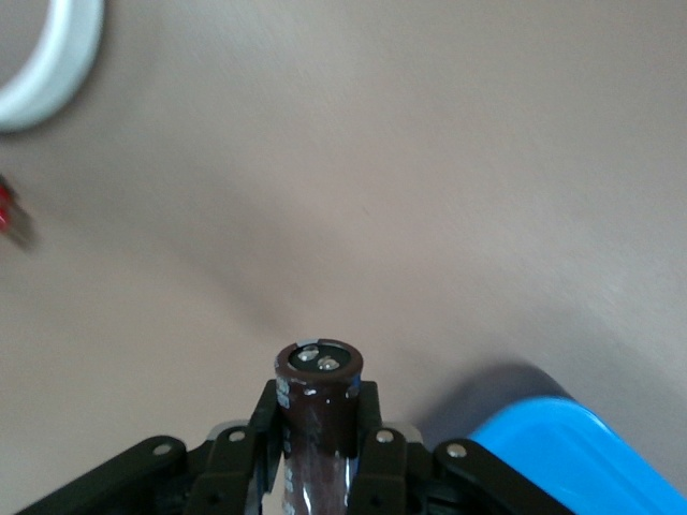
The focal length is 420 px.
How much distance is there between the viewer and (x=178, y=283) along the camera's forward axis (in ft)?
0.866

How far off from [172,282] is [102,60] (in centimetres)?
13.5

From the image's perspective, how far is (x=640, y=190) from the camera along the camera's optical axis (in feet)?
0.734

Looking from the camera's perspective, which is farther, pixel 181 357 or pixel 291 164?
pixel 181 357

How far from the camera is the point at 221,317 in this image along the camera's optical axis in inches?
10.48

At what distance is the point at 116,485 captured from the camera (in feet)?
0.312

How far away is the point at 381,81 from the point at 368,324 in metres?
0.141

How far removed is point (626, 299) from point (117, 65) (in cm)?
32.2

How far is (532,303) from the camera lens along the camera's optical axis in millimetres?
244

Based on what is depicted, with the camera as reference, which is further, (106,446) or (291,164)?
(106,446)

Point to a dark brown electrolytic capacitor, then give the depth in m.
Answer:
[318, 376], 0.131 m

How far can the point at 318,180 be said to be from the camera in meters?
0.240

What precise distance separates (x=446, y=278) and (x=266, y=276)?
10.8 centimetres

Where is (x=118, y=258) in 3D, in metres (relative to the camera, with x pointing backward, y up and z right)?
(-0.264, 0.003, -0.146)

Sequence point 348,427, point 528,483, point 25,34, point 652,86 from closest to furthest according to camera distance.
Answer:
point 528,483
point 348,427
point 652,86
point 25,34

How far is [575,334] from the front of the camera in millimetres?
245

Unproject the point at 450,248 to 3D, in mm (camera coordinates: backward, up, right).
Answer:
(-241, 8, 60)

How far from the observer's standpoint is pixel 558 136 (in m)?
0.222
